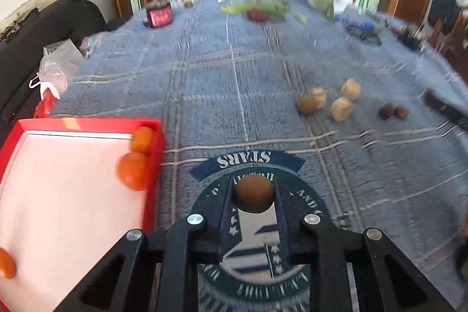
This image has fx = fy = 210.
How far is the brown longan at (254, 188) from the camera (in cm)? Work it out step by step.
Actual size: about 2.3 cm
Opposite edges: (254, 173), (254, 213)
Size in the image = 213 - 173 = 40 px
Depth = focal length * actual size / size in the image = 210 * 2.3 / 40 = 12.1 cm
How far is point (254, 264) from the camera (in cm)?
12.9
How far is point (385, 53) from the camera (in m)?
0.360
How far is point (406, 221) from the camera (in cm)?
14.5
